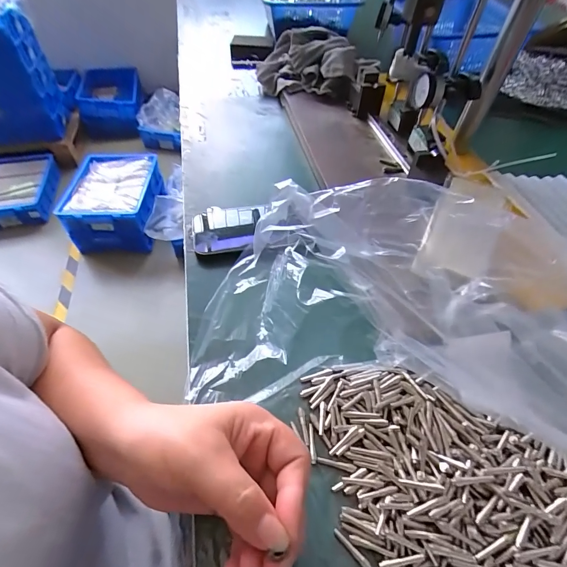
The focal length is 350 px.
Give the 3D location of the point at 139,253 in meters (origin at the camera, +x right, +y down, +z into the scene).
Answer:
(-0.600, -0.124, 1.460)

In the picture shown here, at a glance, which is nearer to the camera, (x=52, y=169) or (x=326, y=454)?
(x=326, y=454)

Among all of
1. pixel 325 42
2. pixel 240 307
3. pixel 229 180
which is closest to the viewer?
pixel 240 307

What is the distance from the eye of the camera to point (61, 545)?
0.204 meters

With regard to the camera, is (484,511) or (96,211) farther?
(96,211)

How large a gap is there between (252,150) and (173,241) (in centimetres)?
88.3

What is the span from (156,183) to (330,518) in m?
1.585

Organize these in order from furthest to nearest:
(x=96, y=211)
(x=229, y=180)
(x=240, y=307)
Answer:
(x=96, y=211) > (x=229, y=180) > (x=240, y=307)

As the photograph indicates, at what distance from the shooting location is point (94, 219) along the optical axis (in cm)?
132.5

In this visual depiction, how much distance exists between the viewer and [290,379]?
301 millimetres

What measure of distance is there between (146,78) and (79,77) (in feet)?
1.446

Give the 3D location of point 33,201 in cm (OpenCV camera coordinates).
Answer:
(-111.8, -36.8, 156.3)

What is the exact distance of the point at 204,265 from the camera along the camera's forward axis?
0.398 meters

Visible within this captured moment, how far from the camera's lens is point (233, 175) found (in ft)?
1.647

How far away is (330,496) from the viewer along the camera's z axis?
0.252m

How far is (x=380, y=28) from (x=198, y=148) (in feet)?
1.135

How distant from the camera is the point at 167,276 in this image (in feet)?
4.823

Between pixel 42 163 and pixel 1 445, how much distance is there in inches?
79.91

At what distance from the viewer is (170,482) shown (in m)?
0.200

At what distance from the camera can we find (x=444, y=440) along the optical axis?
0.871 ft

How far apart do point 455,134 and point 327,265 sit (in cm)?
34.7

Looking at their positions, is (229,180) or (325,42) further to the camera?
(325,42)

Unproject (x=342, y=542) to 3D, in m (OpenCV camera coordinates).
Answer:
(0.039, 0.174, 0.235)
